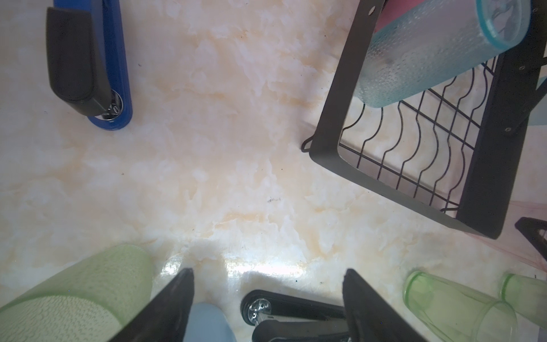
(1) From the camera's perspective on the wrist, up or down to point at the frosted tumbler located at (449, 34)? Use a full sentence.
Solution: To point right at the frosted tumbler located at (449, 34), the image-frame shift for the gripper is up.
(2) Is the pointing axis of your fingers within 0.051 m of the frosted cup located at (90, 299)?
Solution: No.
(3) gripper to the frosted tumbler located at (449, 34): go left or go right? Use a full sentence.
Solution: For alignment with the frosted tumbler located at (449, 34), the direction of travel is right.
